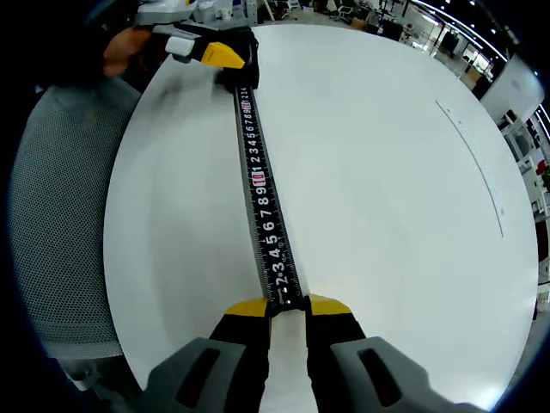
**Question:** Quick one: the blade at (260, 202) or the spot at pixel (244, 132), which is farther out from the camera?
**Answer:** spot at pixel (244, 132)

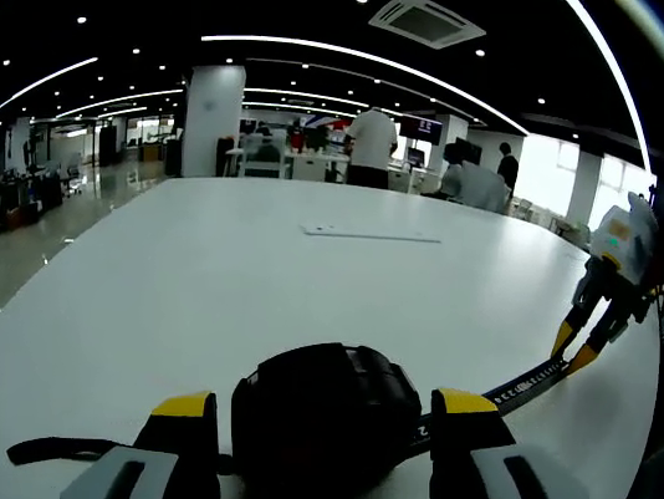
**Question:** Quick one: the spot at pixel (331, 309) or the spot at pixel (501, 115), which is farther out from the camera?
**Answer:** spot at pixel (501, 115)

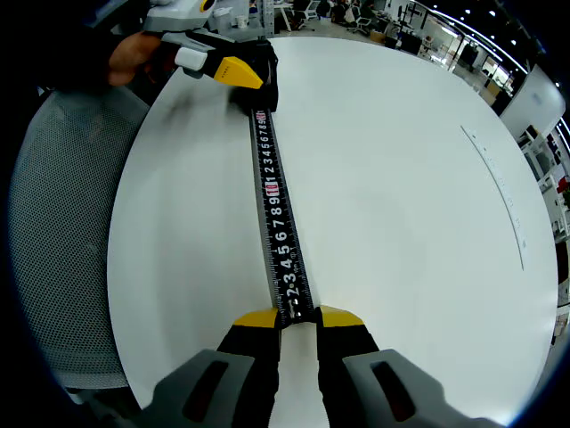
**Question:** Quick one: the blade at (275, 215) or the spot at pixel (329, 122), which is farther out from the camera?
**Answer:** spot at pixel (329, 122)

